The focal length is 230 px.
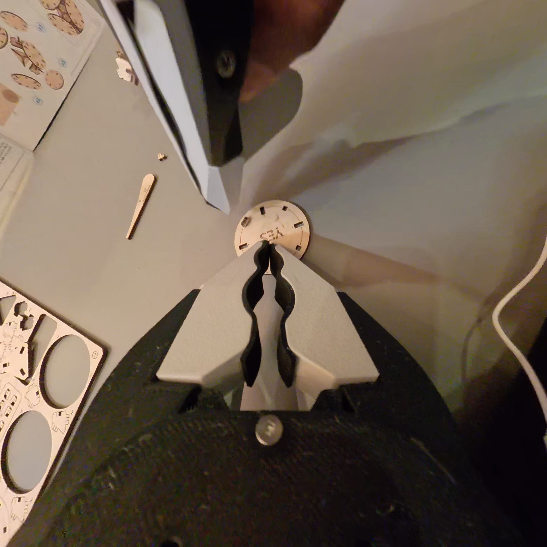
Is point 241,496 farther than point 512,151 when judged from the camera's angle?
No

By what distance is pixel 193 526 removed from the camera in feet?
0.12

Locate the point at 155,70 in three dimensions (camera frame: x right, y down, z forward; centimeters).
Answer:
(-3.7, -6.4, 7.2)

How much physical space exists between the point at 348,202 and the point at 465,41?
0.432 ft

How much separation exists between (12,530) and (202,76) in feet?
0.97

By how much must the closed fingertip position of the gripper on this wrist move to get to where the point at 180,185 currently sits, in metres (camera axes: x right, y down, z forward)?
(-0.078, -0.059, 0.039)

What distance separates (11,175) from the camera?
249mm

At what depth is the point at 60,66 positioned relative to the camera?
25.9cm

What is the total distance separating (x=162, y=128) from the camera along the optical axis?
21.2 cm

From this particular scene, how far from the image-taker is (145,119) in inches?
8.74

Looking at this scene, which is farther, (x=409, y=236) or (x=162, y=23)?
(x=409, y=236)

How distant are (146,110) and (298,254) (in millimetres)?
218

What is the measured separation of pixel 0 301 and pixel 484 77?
426 millimetres

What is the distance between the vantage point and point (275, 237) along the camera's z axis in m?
0.15

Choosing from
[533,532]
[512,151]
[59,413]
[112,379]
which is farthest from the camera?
[59,413]

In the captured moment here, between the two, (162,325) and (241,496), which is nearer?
(241,496)

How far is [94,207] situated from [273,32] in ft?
0.74

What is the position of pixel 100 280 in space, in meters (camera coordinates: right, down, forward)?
(-0.145, 0.006, 0.192)

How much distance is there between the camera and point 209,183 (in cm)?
10.5

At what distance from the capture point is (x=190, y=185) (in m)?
0.19

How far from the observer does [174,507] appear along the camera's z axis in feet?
0.13

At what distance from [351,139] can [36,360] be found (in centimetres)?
30.2

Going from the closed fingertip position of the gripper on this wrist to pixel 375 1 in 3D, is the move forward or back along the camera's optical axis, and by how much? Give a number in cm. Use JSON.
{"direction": "forward", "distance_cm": 2.5}

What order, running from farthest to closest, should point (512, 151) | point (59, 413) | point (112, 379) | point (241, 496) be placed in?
point (59, 413), point (512, 151), point (112, 379), point (241, 496)

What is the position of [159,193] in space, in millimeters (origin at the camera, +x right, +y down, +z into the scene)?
(-97, -68, 196)

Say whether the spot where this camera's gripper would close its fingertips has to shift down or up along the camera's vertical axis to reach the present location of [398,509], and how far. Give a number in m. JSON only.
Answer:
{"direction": "down", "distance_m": 0.056}

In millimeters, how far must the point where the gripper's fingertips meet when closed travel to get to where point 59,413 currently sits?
197
